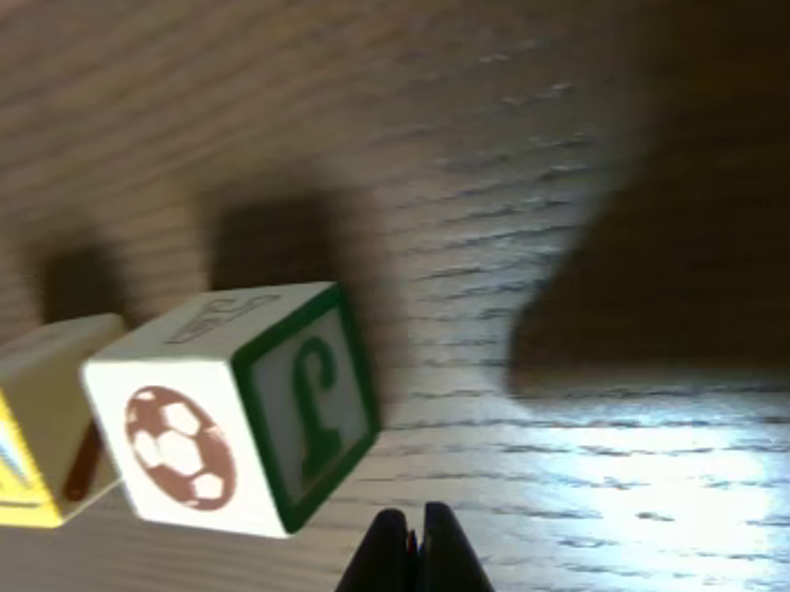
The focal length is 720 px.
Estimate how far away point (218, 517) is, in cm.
10.6
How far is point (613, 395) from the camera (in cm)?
10.4
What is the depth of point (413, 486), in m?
0.127
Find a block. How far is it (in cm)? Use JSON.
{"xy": [227, 391], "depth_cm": 9.6}
